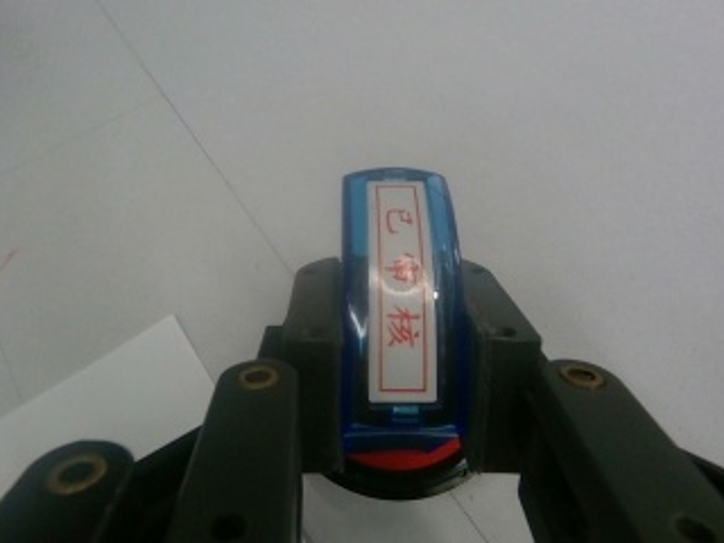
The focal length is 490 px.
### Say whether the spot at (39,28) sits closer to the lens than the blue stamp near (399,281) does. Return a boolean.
false

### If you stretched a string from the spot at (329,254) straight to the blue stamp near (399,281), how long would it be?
3.3 inches

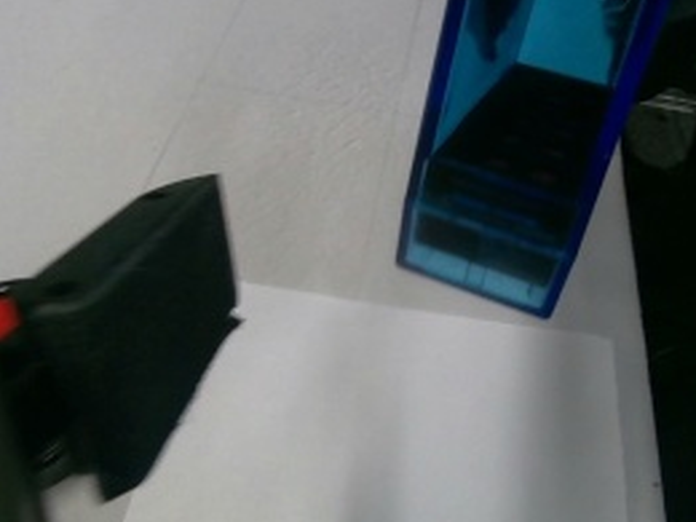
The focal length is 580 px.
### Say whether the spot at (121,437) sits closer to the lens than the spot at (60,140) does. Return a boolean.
true

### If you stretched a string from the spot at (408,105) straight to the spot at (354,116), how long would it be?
1.1 inches

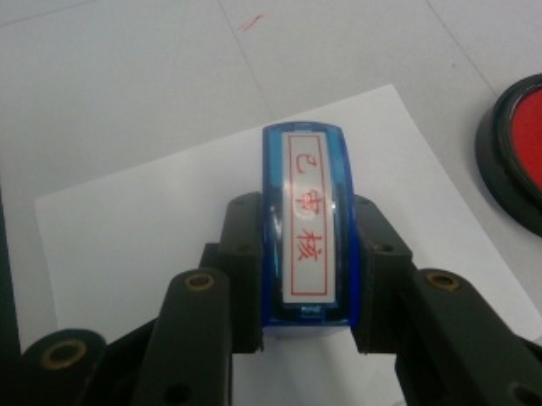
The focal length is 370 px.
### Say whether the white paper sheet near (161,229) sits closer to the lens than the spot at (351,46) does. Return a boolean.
true

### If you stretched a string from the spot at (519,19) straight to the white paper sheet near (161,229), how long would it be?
7.3 inches

